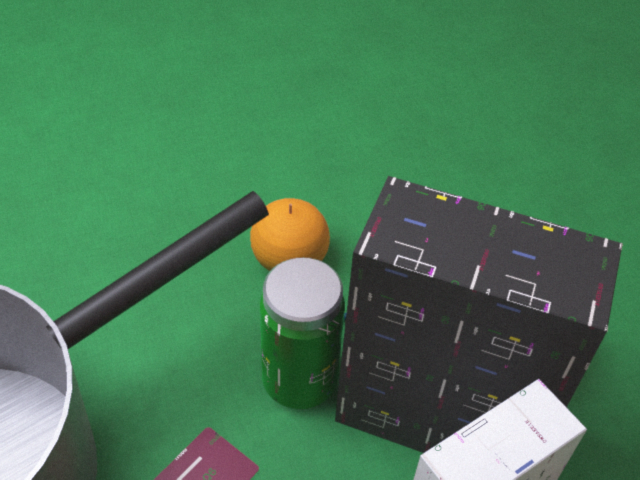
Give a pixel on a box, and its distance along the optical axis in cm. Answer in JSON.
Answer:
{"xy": [464, 312], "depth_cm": 48.8}

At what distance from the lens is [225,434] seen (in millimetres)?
631

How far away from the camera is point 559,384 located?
505 mm

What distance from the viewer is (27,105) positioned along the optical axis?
870mm

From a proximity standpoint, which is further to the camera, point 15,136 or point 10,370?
point 15,136

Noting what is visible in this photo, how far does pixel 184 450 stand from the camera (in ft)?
2.035

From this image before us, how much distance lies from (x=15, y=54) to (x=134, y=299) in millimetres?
485

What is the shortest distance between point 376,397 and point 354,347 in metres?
0.057

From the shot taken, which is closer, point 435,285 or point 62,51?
point 435,285

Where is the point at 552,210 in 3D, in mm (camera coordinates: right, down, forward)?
(226, -29, 799)

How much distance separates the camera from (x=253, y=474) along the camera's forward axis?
61.0 cm

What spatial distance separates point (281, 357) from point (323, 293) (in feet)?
0.198

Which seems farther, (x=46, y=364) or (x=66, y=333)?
(x=46, y=364)

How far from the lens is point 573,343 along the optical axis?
1.550ft

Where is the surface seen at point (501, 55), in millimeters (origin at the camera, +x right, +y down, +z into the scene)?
(211, -215, 959)

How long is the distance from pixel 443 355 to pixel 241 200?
0.603ft

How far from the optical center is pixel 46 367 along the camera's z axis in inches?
24.74

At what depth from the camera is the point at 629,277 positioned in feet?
2.454
